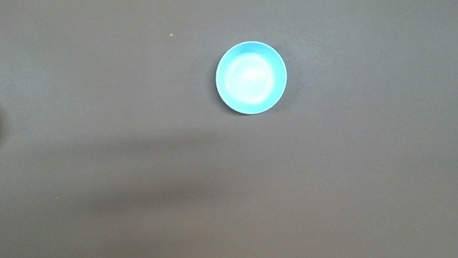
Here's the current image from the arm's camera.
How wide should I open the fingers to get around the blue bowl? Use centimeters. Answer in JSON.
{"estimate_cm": 12.5}
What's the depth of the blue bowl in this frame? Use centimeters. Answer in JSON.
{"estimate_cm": 56.1}
